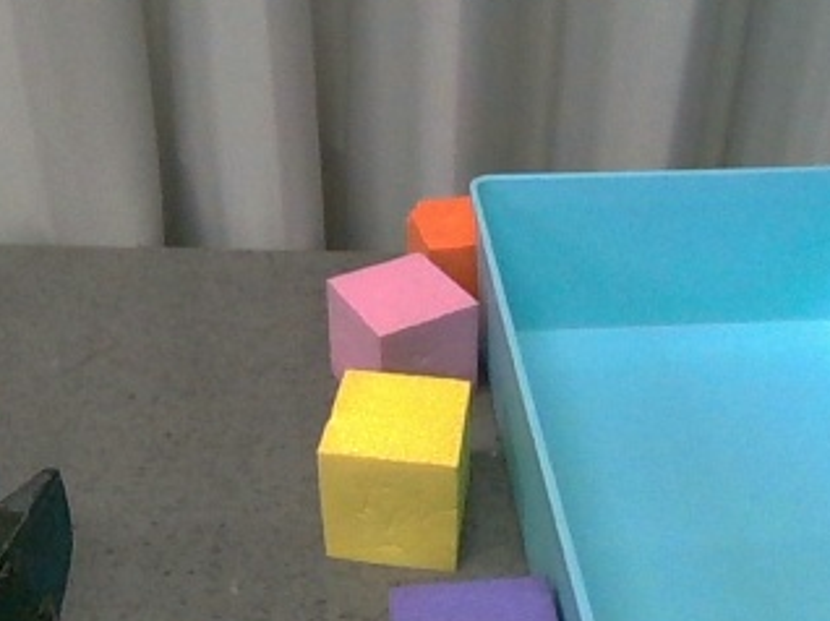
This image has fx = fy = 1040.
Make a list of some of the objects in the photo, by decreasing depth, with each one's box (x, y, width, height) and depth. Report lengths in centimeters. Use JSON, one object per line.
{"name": "orange cube", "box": [407, 196, 73, 101], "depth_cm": 60.7}
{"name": "pink cube", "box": [326, 253, 154, 128], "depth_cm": 52.1}
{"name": "yellow cube", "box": [318, 371, 152, 200], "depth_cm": 42.8}

